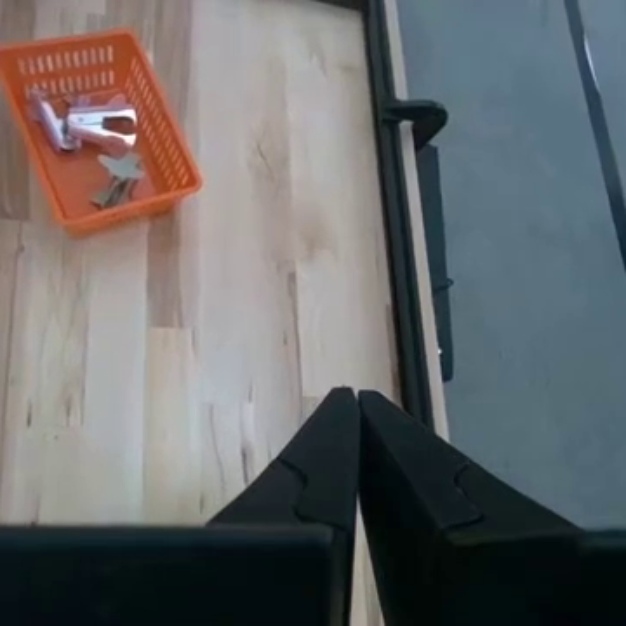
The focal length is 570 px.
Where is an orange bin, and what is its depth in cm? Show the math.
Pixel: (96, 66)
Endpoints: (29, 150), (162, 95)
Apparent span = √((162 - 29)² + (150 - 95)²) = 144 px
Actual span ≈ 11.7 cm
Depth = focal length · actual span / apparent span = 570 · 11.7 / 144 = 46.3 cm
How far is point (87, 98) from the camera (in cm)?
48.5
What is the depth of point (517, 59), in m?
2.008
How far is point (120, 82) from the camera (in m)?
0.496
